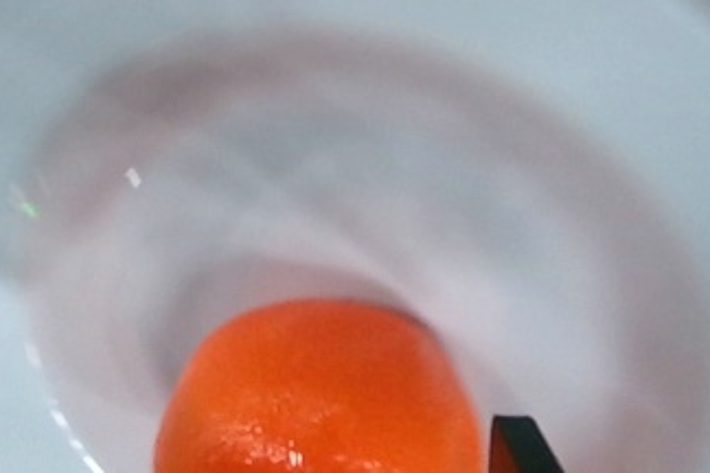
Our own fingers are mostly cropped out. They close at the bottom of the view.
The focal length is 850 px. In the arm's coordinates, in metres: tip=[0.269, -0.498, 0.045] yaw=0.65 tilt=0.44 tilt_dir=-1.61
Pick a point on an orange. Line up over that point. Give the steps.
Orange: at (321, 463)
Going straight down, the gripper lands at: (242, 457)
Offset right in the image ≈ 0.015 m
Offset up in the image ≈ 0.000 m
Image right, in the arm's axes = (cos(yaw), sin(yaw)) = (cos(0.65), sin(0.65)) = (0.796, 0.605)
Image up, in the arm's axes = (-sin(yaw), cos(yaw)) = (-0.605, 0.796)
Move = offset right × image right + offset up × image up = 0.015 × (0.796, 0.605) + 0.000 × (-0.605, 0.796) = (0.012, 0.009) m
New position = tip + move = (0.269, -0.498) + (0.012, 0.009) = (0.281, -0.489) m
Distance to move = √(0.012² + 0.009²) = 0.015 m
Lined up before the move (within 0.02 m)? 0.015 < 0.02, so yes
